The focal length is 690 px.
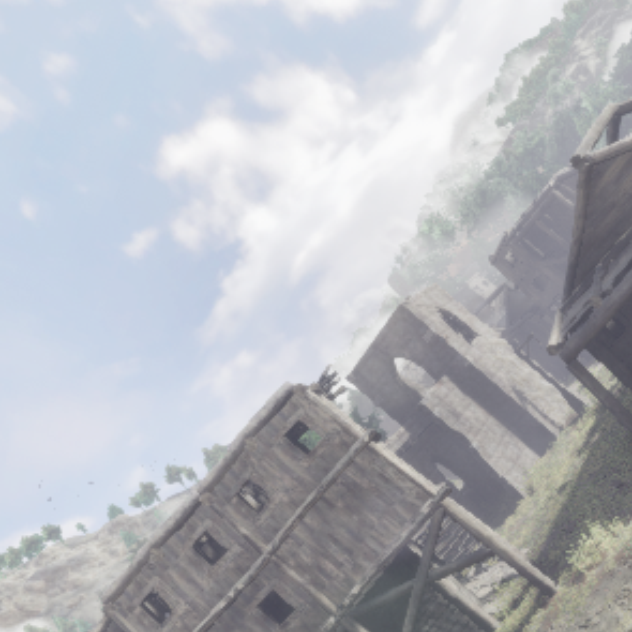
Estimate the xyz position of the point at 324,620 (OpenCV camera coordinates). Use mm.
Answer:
(255, 9169, 19395)

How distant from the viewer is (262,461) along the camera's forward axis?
2094 cm

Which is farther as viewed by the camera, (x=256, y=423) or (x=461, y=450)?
(x=461, y=450)

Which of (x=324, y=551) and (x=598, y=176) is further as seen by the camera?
(x=598, y=176)

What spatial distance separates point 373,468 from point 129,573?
8.12 m

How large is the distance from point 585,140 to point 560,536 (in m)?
13.2

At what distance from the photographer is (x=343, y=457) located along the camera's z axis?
67.5 ft

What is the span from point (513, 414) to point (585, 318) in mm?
14273

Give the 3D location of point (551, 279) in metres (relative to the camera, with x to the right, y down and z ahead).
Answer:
(17.34, -2.41, 49.76)

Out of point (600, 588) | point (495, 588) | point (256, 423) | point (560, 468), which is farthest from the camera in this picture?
point (560, 468)

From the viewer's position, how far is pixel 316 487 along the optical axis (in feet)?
67.3

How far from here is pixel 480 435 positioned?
3414 centimetres

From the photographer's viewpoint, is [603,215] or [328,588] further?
[603,215]

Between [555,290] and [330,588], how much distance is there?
36383 millimetres

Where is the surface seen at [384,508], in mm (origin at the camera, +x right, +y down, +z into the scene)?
(2114, 5915, 20057)

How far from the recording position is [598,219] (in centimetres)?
2209

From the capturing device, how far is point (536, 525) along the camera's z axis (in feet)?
87.7

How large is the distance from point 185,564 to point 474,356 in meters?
22.4

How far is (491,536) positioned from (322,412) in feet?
21.0

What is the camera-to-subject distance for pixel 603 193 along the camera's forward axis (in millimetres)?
21710

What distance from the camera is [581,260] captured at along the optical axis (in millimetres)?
22915

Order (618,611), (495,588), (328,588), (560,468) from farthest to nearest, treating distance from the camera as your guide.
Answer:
(560,468) > (495,588) > (328,588) > (618,611)

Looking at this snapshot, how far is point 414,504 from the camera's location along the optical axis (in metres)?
20.0
